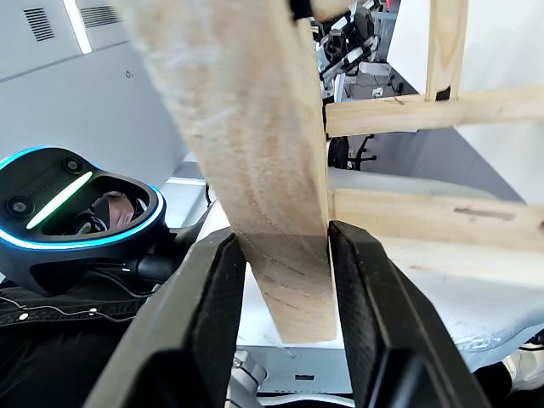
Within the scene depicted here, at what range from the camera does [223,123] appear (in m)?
0.06

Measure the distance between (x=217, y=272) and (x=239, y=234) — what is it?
16mm

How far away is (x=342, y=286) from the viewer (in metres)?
0.08

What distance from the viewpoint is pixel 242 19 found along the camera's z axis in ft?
0.17

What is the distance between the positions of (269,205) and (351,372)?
50mm

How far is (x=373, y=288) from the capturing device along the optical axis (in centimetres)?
6.1

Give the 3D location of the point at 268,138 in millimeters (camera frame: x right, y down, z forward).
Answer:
(-4, -19, 63)

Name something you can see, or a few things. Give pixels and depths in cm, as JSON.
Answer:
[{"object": "seat board", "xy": [255, 127], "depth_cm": 6.2}]

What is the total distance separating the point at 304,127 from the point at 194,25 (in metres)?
0.03

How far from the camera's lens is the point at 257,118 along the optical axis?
0.201ft

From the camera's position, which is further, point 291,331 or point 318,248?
point 291,331

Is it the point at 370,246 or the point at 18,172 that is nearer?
the point at 370,246

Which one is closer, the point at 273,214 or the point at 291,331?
the point at 273,214

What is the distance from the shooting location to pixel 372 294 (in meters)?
0.06

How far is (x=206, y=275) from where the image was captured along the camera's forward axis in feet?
0.21

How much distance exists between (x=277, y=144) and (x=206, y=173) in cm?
2.0

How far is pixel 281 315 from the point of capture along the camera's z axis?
115 mm

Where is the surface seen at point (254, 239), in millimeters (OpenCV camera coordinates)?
(-9, 7, 83)
